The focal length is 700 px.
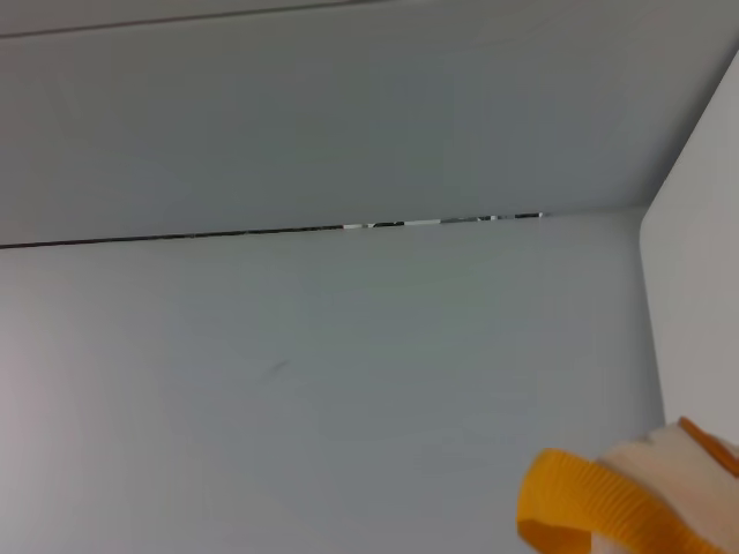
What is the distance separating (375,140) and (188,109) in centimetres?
16.8

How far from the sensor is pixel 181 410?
0.815m

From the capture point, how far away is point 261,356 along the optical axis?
0.825 metres

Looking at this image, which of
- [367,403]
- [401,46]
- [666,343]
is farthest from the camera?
[367,403]

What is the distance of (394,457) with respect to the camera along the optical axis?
0.780 metres

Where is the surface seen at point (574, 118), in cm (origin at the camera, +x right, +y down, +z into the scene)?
(17.4, -14.2, 62.0)

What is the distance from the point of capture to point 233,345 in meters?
0.831

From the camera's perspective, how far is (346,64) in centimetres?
53.5

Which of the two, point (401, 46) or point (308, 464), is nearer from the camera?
point (401, 46)

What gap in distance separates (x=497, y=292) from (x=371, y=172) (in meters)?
0.219

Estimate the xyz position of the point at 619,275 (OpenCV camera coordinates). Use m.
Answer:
(0.278, -0.004, 0.807)

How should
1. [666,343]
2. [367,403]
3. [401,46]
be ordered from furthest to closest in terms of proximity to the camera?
1. [367,403]
2. [666,343]
3. [401,46]

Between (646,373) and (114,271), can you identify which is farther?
(114,271)

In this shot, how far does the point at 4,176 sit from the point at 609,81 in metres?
0.580

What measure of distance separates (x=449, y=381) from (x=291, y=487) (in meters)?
0.213

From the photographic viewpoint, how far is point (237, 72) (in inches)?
21.37

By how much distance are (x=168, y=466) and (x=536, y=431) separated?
16.36 inches

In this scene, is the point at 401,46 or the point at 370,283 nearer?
the point at 401,46

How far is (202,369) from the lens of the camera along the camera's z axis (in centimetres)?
82.6

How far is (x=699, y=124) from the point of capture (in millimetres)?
596

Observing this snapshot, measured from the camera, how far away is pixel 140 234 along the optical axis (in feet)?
2.824

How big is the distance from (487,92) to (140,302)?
0.506 m

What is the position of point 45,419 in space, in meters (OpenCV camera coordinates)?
(-0.388, 0.165, 0.826)
